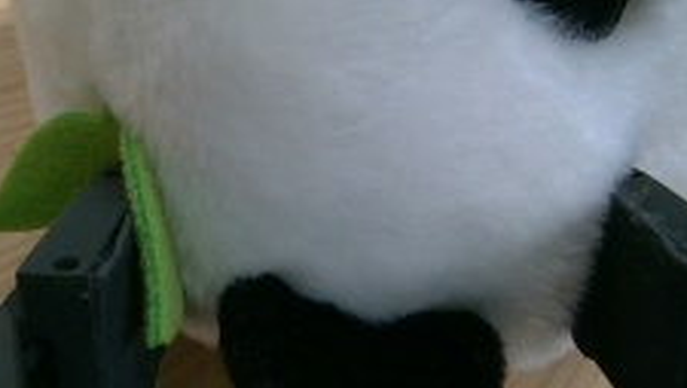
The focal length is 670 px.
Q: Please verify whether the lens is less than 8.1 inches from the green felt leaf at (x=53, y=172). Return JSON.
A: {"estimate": true}
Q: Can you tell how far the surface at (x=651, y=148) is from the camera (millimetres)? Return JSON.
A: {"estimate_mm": 100}
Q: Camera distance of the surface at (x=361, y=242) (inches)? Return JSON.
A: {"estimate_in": 3.5}
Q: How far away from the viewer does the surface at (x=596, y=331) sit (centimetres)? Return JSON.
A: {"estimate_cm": 8.8}
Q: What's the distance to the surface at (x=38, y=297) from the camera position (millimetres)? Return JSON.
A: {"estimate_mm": 66}
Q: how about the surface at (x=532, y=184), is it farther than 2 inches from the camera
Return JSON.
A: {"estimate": true}
